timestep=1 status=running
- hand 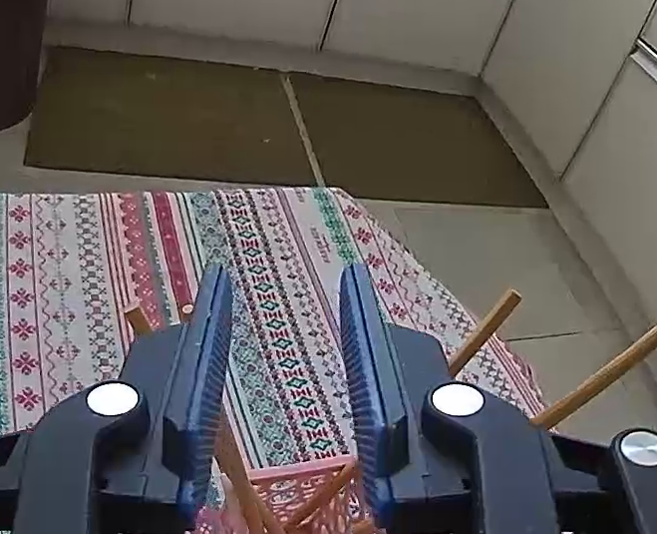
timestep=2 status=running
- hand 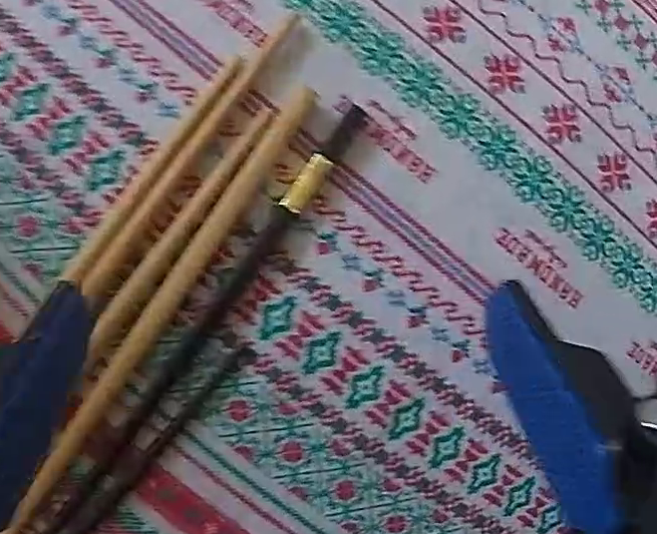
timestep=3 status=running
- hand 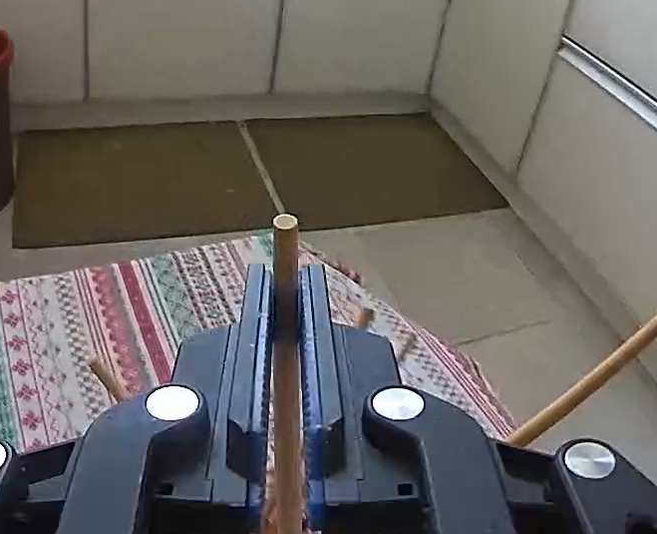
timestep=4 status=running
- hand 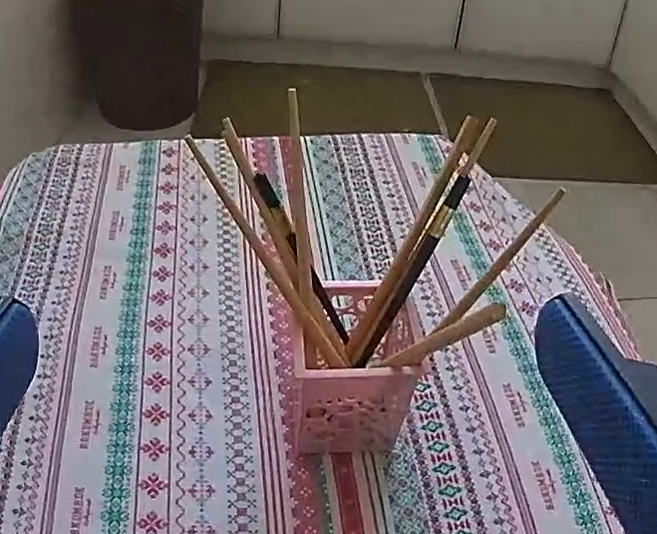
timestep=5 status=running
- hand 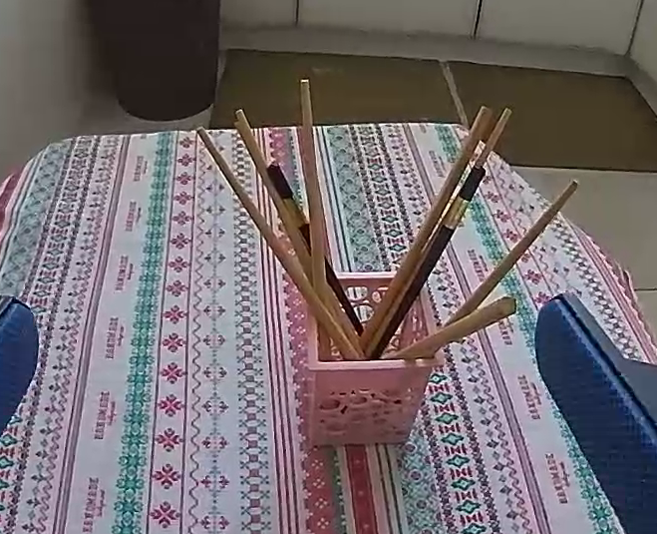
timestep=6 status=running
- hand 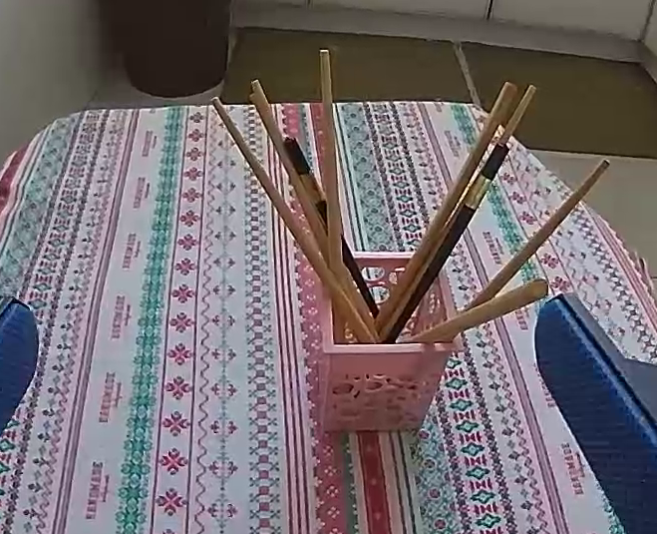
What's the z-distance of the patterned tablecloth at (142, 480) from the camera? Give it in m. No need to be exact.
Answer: ~0.37 m
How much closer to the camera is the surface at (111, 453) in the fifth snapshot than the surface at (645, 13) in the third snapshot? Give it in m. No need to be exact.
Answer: 0.42 m
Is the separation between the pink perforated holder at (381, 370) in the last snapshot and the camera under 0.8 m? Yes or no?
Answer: Yes
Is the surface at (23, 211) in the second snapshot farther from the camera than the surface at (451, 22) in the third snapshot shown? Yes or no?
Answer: No
